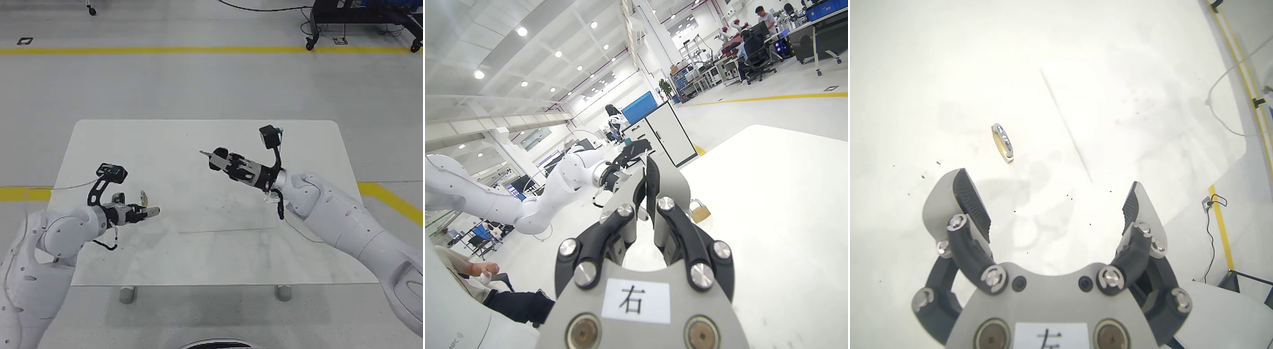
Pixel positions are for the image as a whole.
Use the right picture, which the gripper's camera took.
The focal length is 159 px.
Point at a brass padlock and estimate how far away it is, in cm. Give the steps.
Location: (1003, 142)
Opposite edges: (994, 124), (1011, 162)
Size in pixels = √((1011 - 994)² + (162 - 124)²) = 42 px
True size ≈ 5.2 cm
Depth = focal length × true size / size in pixels = 159 × 5.2 / 42 = 19.7 cm
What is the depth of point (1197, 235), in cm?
128.2
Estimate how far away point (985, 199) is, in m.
0.207
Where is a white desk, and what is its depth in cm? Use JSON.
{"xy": [1115, 66], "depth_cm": 27.8}
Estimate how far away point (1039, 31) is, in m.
0.233
